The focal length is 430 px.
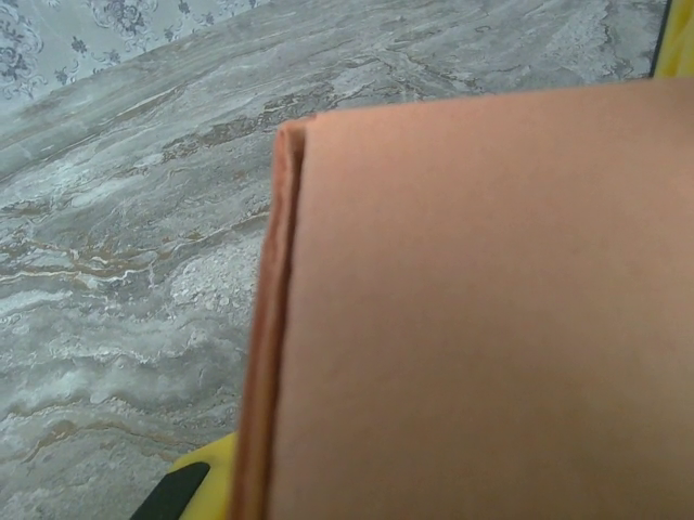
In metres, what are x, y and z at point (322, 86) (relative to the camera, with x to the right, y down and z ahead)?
(-0.021, -0.121, 0.293)

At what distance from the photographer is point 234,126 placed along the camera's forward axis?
267 millimetres

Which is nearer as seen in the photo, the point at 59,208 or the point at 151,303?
the point at 151,303

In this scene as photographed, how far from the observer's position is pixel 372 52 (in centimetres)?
32.6

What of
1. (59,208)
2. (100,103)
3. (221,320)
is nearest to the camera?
(221,320)

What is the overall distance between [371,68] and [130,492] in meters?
0.286

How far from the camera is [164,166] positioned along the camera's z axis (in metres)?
0.242

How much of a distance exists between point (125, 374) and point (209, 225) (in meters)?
0.077

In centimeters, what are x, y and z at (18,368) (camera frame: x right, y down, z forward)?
(-12.1, 3.9, 15.2)

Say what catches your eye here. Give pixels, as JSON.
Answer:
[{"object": "paper box", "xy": [478, 303]}]

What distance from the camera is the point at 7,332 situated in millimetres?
166

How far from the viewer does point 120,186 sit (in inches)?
9.16

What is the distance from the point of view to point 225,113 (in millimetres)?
282

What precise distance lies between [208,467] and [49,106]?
378 millimetres

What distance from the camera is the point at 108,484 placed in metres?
0.119

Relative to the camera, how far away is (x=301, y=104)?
277mm

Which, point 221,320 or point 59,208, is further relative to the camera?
point 59,208

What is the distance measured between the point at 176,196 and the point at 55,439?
0.409ft
